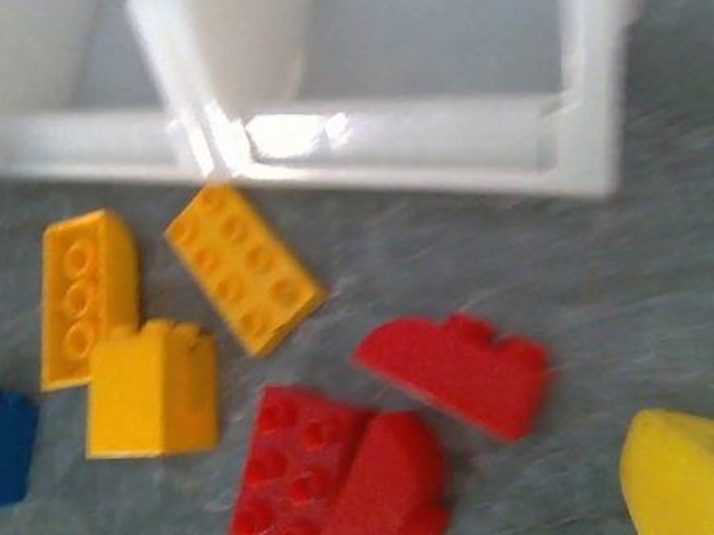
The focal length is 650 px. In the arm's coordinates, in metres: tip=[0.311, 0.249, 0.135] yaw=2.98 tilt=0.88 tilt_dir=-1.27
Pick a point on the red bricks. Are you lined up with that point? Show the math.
Red bricks: at (332, 494)
Going straight down, the gripper lands at: (459, 425)
Error right in the image ≈ -0.042 m
Error up in the image ≈ -0.020 m
Image right, in the arm's axes = (cos(yaw), sin(yaw)) = (cos(2.98), sin(2.98)) = (-0.987, 0.161)
Image up, in the arm's axes = (-sin(yaw), cos(yaw)) = (-0.161, -0.987)
Move = error right × image right + error up × image up = -0.042 × (-0.987, 0.161) + (-0.020) × (-0.161, -0.987) = (0.045, 0.013) m
Goal = tip + move = (0.311, 0.249) + (0.045, 0.013) = (0.356, 0.262) m
Distance to move = √(0.045² + 0.013²) = 0.047 m
Lined up (within 0.02 m)? 0.047 ≥ 0.02, so no
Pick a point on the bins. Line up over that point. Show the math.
Bins: at (257, 138)
Going straight down, the gripper lands at: (459, 425)
Error right in the image ≈ -0.054 m
Error up in the image ≈ 0.084 m
Image right, in the arm's axes = (cos(yaw), sin(yaw)) = (cos(2.98), sin(2.98)) = (-0.987, 0.161)
Image up, in the arm's axes = (-sin(yaw), cos(yaw)) = (-0.161, -0.987)
Move = error right × image right + error up × image up = -0.054 × (-0.987, 0.161) + 0.084 × (-0.161, -0.987) = (0.040, -0.092) m
Goal = tip + move = (0.311, 0.249) + (0.040, -0.092) = (0.351, 0.157) m
Distance to move = √(0.040² + (-0.092)²) = 0.100 m
Lined up to begin with (within 0.02 m)? 0.100 ≥ 0.02, so no
